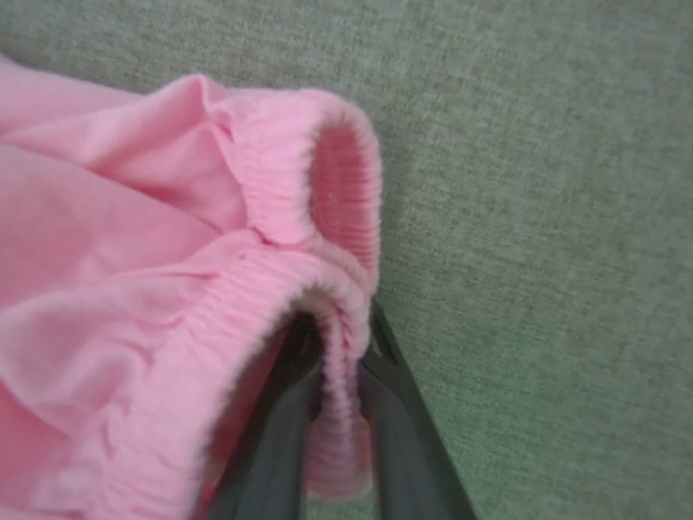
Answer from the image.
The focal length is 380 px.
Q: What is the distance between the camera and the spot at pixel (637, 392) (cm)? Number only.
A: 9.6
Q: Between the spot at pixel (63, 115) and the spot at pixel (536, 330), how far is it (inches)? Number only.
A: 4.9
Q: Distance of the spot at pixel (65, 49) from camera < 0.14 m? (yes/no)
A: yes
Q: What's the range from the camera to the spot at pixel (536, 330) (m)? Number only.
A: 0.095
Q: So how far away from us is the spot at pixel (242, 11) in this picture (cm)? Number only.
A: 9.1
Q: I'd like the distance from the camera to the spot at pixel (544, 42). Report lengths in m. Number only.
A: 0.091
